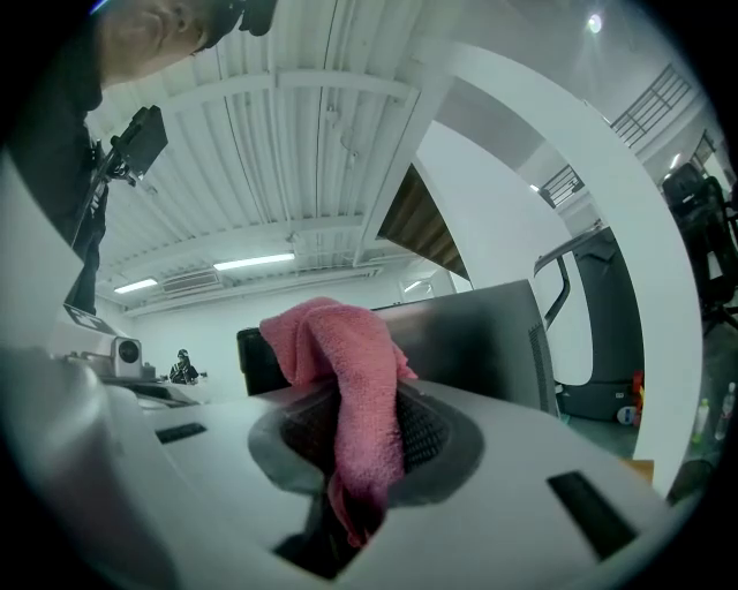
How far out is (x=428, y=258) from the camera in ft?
9.670

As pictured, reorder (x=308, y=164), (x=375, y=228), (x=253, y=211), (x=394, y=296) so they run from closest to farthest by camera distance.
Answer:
(x=308, y=164), (x=253, y=211), (x=375, y=228), (x=394, y=296)

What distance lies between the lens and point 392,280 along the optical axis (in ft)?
14.013

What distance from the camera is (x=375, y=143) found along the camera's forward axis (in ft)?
4.876

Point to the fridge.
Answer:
(472, 335)

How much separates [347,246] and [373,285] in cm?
123.8

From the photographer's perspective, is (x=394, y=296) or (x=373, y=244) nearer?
(x=373, y=244)

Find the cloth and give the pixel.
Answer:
[346,387]

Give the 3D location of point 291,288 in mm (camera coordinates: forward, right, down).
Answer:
(3578, -1648, -30)

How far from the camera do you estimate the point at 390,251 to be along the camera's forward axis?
11.692 feet

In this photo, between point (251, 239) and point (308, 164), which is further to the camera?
point (251, 239)

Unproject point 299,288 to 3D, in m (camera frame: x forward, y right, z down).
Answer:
(3.645, -1.488, -0.031)

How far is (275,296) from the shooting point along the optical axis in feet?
11.334

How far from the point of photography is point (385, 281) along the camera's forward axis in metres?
4.214

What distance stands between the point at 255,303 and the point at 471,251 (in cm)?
382.7

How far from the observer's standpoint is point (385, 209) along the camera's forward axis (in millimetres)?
2156

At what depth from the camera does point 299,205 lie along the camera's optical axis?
2.044 m

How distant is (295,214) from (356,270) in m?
1.781

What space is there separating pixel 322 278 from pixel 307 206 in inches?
65.42
